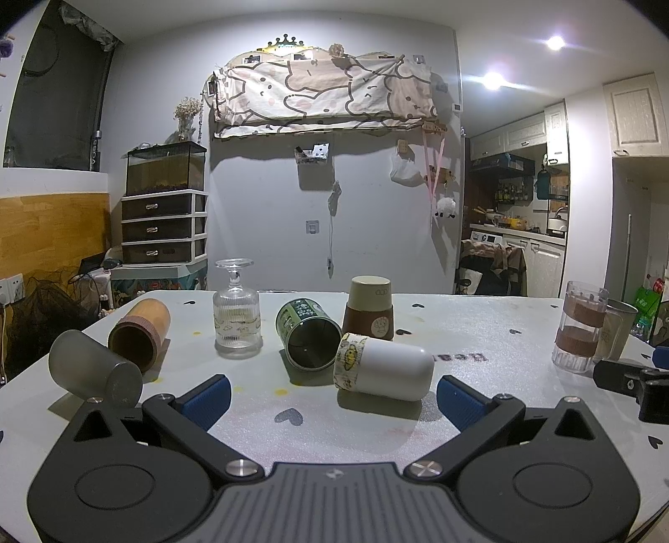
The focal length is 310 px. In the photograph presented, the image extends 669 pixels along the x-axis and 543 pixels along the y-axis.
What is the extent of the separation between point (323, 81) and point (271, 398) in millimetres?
1276

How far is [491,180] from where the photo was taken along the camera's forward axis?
10.369 feet

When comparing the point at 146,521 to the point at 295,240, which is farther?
the point at 295,240

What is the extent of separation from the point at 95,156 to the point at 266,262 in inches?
41.30

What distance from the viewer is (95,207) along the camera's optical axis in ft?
3.503

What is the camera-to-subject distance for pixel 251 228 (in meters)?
1.268

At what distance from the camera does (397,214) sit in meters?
1.272

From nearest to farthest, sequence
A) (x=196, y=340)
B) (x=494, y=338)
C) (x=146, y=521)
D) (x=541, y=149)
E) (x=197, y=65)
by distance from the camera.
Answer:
(x=146, y=521), (x=196, y=340), (x=494, y=338), (x=197, y=65), (x=541, y=149)

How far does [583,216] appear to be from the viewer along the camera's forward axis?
147.2 cm

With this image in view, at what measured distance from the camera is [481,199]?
323.2 cm

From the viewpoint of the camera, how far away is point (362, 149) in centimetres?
118.5

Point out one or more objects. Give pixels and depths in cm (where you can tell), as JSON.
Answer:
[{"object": "white cup", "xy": [384, 368], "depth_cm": 30.7}, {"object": "green cup", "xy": [307, 334], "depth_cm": 37.8}, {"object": "wooden cup", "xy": [140, 334]}, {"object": "beige-and-brown cup", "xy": [369, 307], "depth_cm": 41.3}, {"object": "ribbed stemmed glass", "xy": [237, 315]}, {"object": "white table", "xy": [317, 426], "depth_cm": 28.2}]

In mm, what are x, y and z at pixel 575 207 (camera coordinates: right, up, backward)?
(1610, 648, -1538)

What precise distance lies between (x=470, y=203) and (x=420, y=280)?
248.2 centimetres

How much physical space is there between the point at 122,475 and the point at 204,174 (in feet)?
4.510

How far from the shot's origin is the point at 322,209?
1260 millimetres

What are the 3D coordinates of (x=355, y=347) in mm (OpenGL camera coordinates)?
(23, -44, -321)

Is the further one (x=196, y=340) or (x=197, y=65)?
(x=197, y=65)
